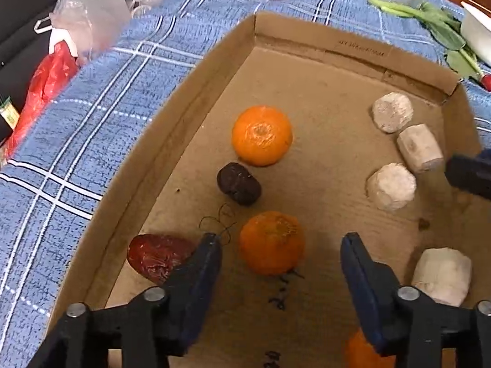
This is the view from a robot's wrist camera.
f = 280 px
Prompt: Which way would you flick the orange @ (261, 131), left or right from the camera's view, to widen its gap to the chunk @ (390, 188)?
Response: left

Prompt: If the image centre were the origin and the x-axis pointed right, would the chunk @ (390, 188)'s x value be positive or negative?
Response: positive

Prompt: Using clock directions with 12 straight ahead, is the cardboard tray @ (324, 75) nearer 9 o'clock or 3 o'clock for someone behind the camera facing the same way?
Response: 3 o'clock

